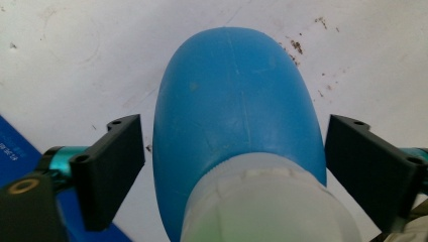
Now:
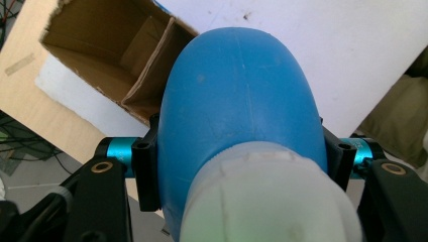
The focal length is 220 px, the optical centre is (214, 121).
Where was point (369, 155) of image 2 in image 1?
moved
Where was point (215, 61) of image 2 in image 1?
moved
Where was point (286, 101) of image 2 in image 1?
moved
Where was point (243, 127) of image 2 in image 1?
moved
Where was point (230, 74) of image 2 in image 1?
moved
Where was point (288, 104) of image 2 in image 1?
moved
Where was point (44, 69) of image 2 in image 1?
out of view
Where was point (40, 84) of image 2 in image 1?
out of view
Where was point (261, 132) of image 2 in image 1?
moved
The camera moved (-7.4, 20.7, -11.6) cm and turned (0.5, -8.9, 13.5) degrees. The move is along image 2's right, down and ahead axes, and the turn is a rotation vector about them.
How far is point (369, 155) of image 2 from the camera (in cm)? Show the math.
Same point in image 1: it moved, so can't triangulate
Depth by eye ≈ 9.8 cm
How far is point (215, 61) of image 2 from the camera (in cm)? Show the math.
Same point in image 1: it moved, so can't triangulate
Depth by eye ≈ 9.1 cm
